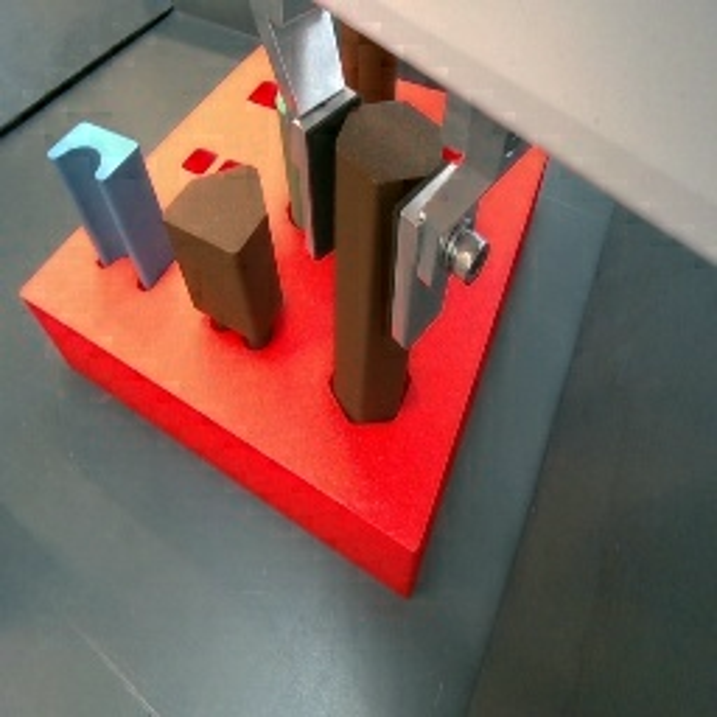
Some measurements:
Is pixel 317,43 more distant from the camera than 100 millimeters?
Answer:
yep
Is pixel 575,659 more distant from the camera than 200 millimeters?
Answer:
nope
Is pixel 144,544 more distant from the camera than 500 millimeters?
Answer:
nope
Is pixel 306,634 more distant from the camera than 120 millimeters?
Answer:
yep
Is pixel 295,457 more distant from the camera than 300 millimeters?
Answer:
nope
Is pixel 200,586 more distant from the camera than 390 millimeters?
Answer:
nope
